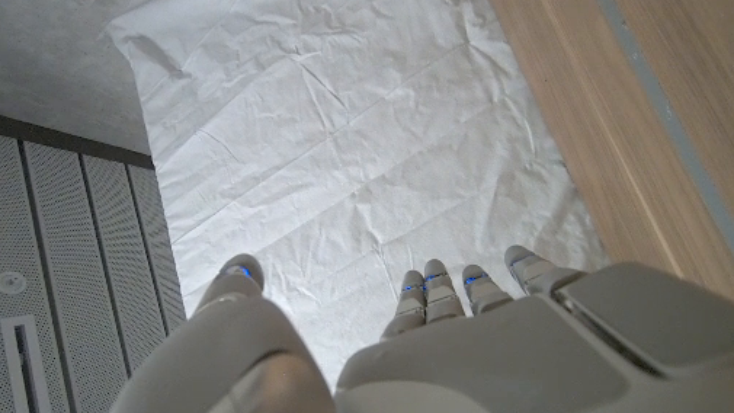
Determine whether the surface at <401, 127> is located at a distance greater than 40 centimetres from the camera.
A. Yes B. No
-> A.
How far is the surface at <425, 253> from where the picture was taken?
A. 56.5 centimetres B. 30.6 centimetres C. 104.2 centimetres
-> A.
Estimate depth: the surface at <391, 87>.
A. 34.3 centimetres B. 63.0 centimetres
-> B.
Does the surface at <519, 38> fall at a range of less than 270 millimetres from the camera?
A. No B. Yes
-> A.
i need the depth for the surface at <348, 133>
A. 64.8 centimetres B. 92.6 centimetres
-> A.
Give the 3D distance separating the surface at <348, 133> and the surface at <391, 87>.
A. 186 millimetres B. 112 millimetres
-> B.
